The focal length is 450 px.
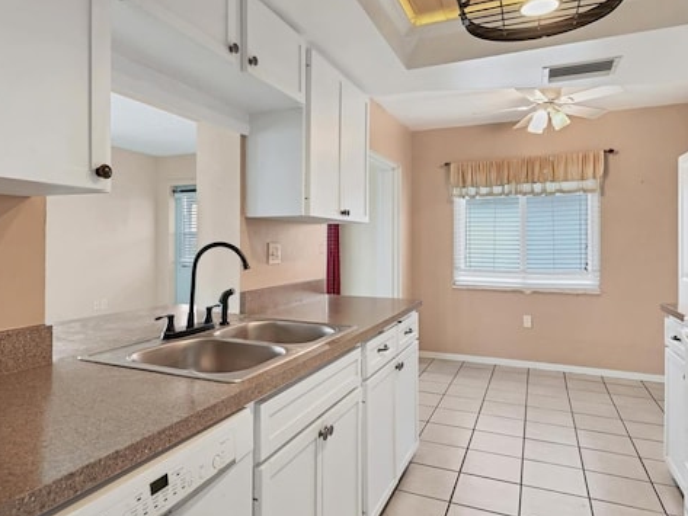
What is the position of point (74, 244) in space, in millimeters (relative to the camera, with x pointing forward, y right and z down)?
(4627, -2808, -143)

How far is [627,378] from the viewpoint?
4359 millimetres

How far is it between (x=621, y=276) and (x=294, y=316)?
3.59 meters

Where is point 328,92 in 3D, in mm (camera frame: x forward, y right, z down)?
(2298, -84, -860)

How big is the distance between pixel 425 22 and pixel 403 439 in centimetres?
229

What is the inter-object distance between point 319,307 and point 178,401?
1.51m

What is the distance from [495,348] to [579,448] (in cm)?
189

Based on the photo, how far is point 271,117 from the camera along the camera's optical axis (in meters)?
2.16

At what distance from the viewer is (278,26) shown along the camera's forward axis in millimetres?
1840

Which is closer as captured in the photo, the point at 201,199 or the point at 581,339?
the point at 201,199

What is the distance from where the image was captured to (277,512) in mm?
1276

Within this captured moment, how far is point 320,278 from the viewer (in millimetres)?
3035

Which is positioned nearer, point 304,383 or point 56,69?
point 56,69

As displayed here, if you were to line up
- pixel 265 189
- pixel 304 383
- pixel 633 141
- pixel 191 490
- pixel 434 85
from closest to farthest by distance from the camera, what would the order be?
pixel 191 490
pixel 304 383
pixel 265 189
pixel 434 85
pixel 633 141

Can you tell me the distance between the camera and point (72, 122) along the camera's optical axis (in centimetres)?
101

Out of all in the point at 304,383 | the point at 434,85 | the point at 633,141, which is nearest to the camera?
the point at 304,383

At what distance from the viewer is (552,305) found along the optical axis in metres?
4.60

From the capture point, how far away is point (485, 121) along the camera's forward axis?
460 cm

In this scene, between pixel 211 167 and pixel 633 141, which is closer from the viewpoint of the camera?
pixel 211 167

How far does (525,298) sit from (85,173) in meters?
4.44

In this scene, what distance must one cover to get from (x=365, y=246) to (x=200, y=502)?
3.89 meters

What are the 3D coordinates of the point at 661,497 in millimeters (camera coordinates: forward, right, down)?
(2420, 1616, 1220)

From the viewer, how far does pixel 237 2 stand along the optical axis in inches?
63.0
